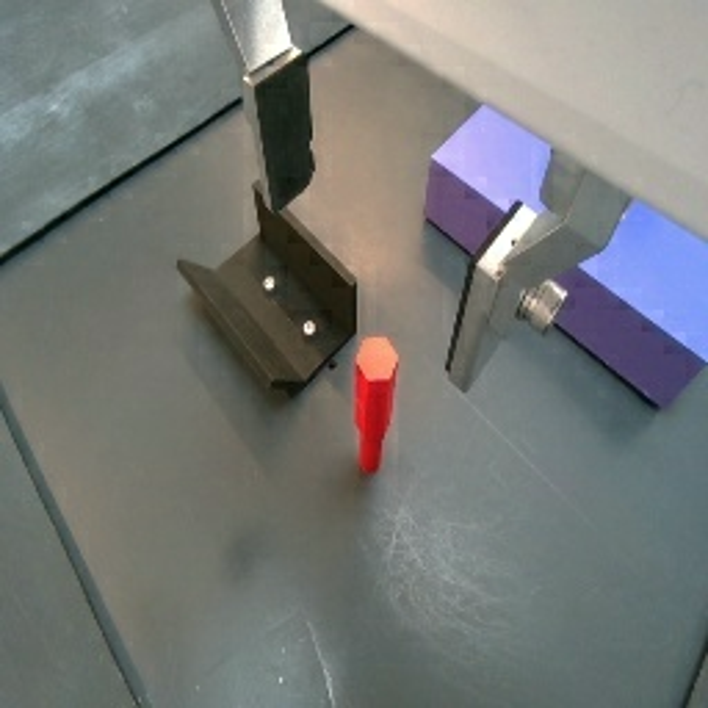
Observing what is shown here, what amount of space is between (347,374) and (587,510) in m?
0.184

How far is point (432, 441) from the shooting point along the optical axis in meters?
0.316

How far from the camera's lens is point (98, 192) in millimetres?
425

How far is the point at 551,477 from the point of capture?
30.4 cm

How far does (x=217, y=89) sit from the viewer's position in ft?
1.562

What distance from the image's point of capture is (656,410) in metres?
0.325

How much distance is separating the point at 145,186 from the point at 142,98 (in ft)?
0.232

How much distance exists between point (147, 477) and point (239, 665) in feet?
0.385

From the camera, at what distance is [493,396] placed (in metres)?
0.331

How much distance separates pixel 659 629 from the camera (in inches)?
10.33

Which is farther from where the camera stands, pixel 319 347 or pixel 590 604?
pixel 319 347

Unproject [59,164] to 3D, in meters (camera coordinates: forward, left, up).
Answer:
(0.408, 0.273, 0.136)

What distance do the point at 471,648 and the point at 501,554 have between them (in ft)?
0.162

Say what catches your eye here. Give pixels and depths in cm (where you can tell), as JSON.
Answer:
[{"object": "fixture", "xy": [272, 300], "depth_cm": 36.3}, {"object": "board", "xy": [595, 255]}]

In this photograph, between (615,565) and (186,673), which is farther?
(615,565)

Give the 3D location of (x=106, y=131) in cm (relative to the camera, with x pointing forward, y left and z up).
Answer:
(42.6, 23.9, 16.6)

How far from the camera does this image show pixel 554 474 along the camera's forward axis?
0.304 m

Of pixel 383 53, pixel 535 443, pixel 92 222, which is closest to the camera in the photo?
pixel 535 443
